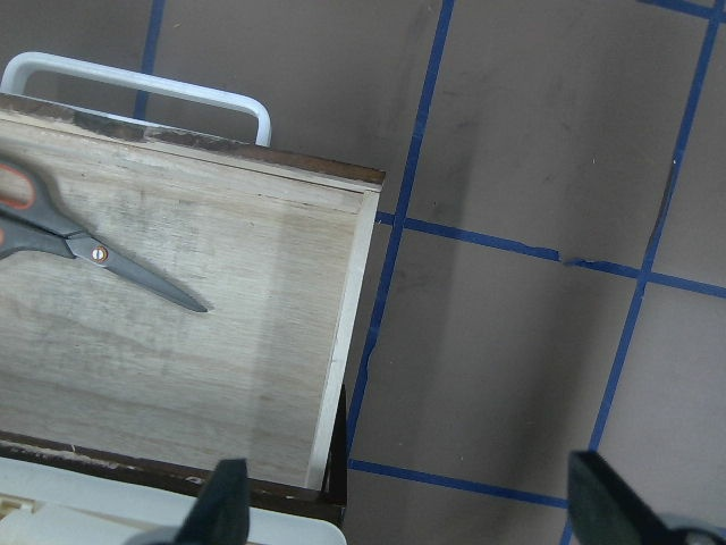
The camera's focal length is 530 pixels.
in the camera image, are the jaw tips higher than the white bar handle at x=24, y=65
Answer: no
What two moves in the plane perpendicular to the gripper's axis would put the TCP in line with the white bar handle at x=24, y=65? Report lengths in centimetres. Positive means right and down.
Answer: (-22.3, -16.9)
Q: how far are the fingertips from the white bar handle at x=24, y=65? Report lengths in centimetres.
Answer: 33.2
